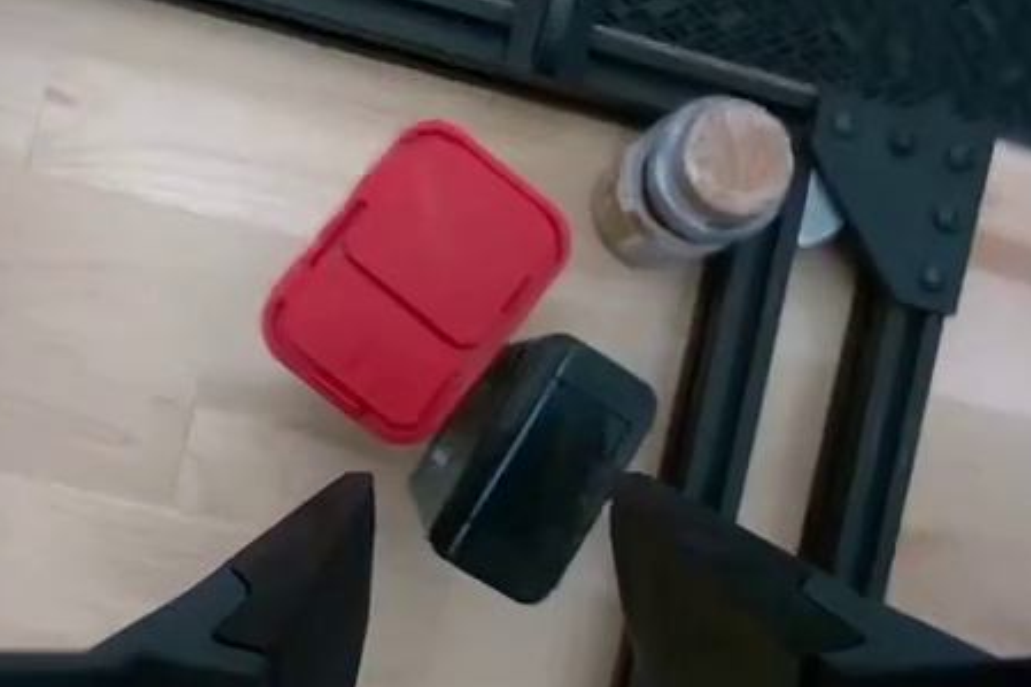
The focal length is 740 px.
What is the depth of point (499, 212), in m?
0.16
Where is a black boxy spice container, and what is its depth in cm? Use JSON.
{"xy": [538, 440], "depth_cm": 16.3}
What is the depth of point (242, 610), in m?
0.06
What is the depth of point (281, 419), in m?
0.24
